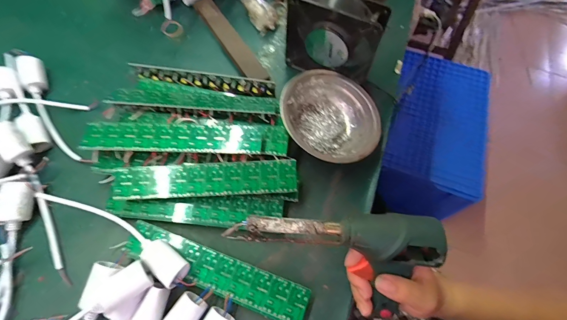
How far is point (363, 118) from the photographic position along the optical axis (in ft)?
1.334

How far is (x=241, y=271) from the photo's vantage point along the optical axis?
0.322 meters

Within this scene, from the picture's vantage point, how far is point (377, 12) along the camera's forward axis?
35.8cm

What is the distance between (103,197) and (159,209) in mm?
72

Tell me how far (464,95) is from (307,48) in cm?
84.9

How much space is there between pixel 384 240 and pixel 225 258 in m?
0.166

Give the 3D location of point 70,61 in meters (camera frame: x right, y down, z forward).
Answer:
(-0.332, -0.153, 0.456)

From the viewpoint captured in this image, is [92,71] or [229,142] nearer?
[229,142]

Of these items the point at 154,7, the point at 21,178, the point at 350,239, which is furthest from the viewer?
the point at 154,7

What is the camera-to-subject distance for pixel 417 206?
100.1 centimetres

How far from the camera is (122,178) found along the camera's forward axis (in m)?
0.335

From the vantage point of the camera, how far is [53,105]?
1.335 feet

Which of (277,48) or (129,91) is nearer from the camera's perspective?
(129,91)

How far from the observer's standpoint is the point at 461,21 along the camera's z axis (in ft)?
4.692

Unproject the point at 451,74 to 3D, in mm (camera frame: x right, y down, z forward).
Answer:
(586, -297, 1063)

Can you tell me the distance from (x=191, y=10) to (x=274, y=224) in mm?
417

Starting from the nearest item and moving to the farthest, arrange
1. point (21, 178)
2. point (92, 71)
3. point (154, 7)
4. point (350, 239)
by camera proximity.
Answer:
point (350, 239) → point (21, 178) → point (92, 71) → point (154, 7)

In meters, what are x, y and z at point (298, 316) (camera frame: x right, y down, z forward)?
(0.015, 0.157, 0.307)

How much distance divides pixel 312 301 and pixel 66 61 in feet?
1.620

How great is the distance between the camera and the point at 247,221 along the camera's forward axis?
0.269 meters

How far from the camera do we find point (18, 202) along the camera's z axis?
334 millimetres

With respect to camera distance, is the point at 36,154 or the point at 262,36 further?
the point at 262,36

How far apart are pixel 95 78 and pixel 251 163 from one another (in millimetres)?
293
